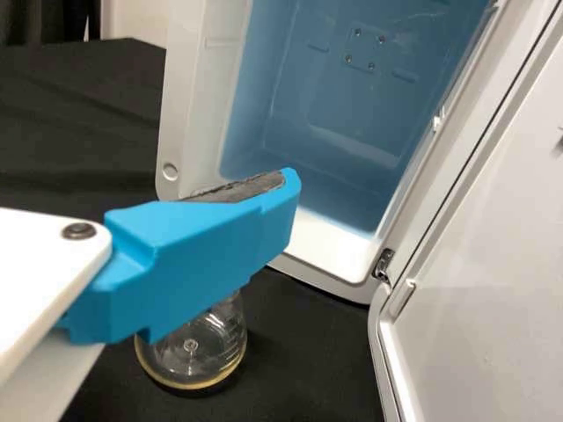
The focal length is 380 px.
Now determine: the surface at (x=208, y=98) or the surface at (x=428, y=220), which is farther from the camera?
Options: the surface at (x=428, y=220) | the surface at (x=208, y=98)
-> the surface at (x=208, y=98)
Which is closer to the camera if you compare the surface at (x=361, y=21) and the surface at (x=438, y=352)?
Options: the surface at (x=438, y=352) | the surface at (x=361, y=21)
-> the surface at (x=438, y=352)
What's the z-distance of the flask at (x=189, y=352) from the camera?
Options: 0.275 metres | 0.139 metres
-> 0.275 metres
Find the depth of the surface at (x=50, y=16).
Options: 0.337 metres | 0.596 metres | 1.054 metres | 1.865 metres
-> 1.054 metres
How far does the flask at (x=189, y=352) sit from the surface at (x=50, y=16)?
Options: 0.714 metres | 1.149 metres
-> 1.149 metres
